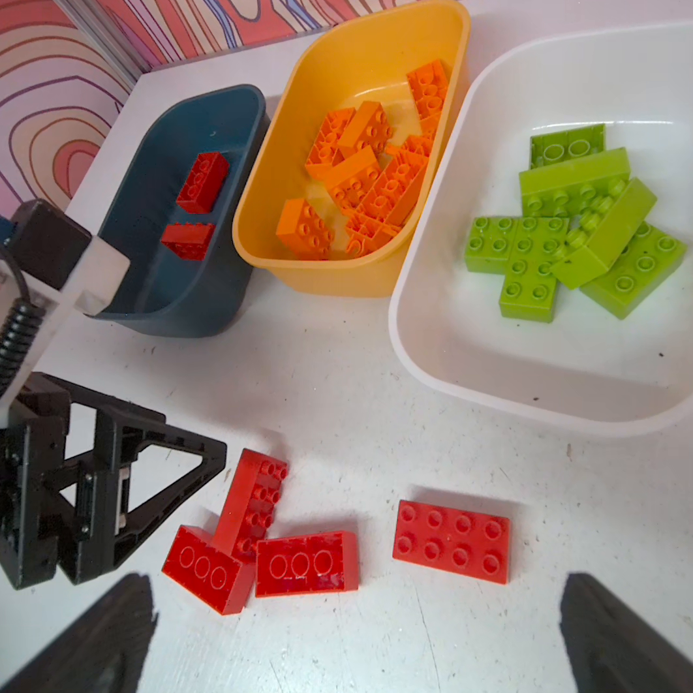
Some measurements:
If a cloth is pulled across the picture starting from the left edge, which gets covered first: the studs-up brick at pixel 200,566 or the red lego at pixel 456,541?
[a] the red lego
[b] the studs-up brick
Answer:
[b] the studs-up brick
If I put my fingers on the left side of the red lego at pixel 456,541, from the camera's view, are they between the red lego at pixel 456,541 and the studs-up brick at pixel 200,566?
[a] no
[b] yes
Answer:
[b] yes
